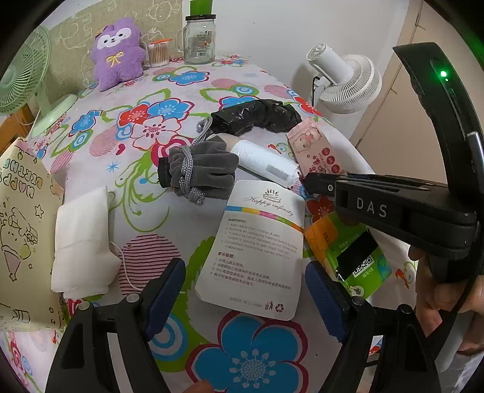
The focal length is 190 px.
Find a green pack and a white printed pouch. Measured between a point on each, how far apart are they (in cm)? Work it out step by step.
Green pack: pixel (357, 254), depth ≈ 12.0 cm
White printed pouch: pixel (260, 245), depth ≈ 12.8 cm
Difference in the image plane ≈ 7.5 cm
Depth difference = 12.8 − 12.0 = 0.8 cm
Total distance = √(difference in the image plane² + depth difference²) = √(7.5² + 0.8²) = 7.5 cm
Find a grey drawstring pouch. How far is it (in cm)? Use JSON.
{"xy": [200, 172], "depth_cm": 12.8}
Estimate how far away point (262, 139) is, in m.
0.201
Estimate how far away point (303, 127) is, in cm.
17.6
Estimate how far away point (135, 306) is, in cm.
6.4
